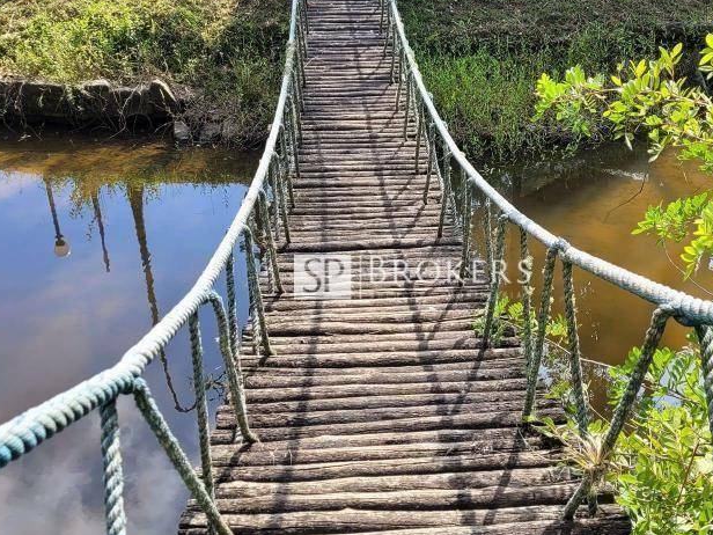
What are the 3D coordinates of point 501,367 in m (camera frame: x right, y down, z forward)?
(0.59, 0.41, 3.05)

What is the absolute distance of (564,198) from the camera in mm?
6722

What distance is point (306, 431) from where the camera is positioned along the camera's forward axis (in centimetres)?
263

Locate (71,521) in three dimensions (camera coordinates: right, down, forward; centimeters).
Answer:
(-146, 130, 393)

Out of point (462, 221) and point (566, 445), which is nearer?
point (566, 445)

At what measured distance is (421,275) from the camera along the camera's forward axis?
406cm

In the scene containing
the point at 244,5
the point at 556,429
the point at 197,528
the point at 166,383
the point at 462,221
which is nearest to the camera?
the point at 197,528

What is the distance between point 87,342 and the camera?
207 inches

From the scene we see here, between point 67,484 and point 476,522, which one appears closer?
point 476,522

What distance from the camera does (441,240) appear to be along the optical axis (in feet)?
14.4

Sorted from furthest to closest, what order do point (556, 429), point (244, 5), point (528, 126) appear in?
point (244, 5) > point (528, 126) > point (556, 429)

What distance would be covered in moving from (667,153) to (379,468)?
5.97m

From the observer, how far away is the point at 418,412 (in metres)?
2.72

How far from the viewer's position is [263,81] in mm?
8128

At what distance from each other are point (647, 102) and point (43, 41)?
8.21 metres

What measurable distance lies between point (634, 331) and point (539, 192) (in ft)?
7.24

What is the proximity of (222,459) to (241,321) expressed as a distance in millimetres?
3080

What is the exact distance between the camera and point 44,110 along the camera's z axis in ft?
27.4

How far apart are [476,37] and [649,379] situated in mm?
6836

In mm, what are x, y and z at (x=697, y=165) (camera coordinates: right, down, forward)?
(3206, -963, 6906)

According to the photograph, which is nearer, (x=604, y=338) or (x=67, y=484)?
(x=67, y=484)

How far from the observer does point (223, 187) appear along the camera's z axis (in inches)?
293

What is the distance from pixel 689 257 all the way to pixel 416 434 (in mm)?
1089
